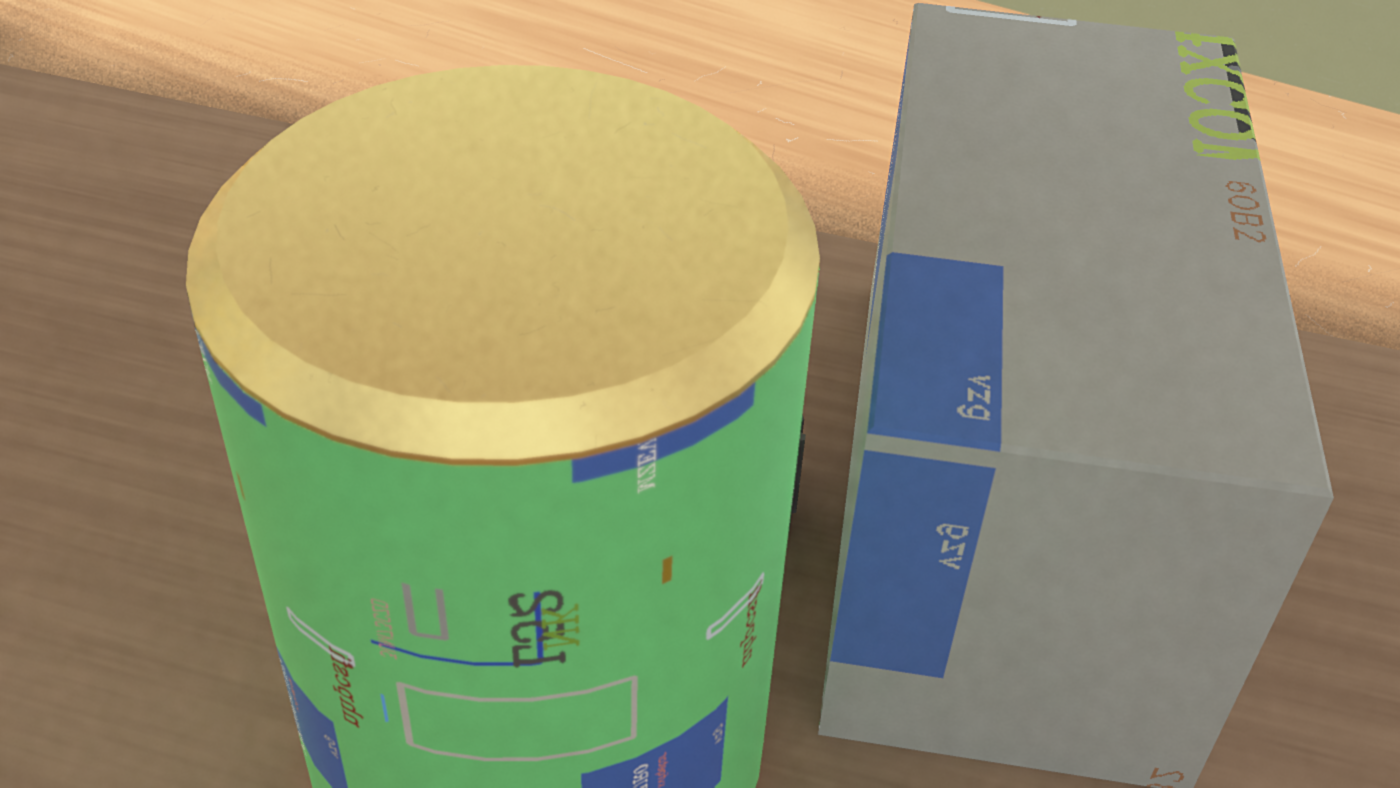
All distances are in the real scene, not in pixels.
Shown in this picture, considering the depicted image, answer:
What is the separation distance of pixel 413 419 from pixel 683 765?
0.075 metres

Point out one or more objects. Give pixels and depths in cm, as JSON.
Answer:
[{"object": "can", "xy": [514, 426], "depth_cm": 14.8}]

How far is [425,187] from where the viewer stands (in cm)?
17.5

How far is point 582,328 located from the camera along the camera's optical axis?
0.516ft

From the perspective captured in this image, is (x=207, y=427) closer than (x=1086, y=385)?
No

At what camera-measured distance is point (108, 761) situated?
0.242 meters

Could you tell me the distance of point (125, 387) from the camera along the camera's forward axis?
307 mm

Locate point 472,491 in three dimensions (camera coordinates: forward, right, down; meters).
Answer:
(0.151, -0.023, 0.010)

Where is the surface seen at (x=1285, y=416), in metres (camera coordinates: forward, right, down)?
(0.206, 0.082, 0.003)

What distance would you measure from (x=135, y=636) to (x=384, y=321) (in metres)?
0.133

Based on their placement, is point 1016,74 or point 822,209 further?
point 822,209

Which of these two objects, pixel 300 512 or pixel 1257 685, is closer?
pixel 300 512

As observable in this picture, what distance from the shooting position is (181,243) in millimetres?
343

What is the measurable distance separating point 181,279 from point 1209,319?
0.225 m

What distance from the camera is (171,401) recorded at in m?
0.304

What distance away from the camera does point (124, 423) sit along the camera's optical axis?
29.9cm

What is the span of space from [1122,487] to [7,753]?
0.183m

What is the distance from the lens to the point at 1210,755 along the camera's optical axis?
25.1cm
